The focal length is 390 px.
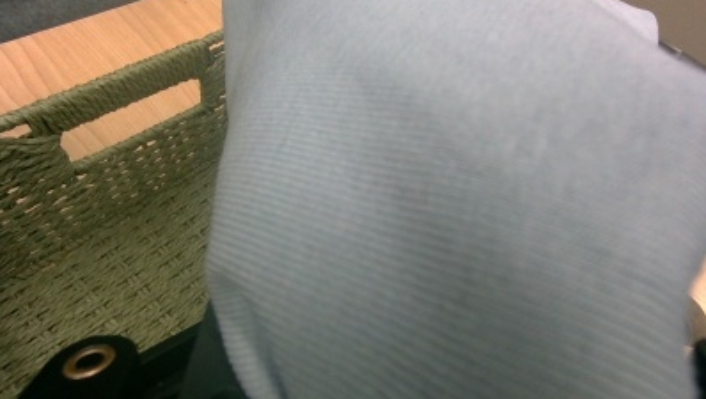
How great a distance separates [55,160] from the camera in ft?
0.596

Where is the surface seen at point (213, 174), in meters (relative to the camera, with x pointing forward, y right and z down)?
(0.289, -0.106, -0.019)

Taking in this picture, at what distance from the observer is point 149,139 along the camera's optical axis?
22.4 centimetres

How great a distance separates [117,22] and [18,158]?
24.3 cm

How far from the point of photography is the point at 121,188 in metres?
0.238

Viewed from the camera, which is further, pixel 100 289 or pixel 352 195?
pixel 100 289

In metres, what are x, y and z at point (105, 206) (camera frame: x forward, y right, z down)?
(0.239, -0.157, 0.005)

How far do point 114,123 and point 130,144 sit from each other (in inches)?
4.30

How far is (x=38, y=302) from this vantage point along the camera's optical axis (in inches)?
8.79

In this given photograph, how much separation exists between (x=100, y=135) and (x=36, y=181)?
0.391ft

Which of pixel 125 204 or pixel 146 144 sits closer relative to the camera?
pixel 146 144

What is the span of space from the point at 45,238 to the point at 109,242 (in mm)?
35

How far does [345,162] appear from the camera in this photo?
0.062 metres

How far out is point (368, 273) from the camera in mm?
57

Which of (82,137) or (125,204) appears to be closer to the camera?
(125,204)

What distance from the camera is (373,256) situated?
0.057 meters

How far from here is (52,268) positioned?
233 millimetres

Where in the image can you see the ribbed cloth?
[465,204]
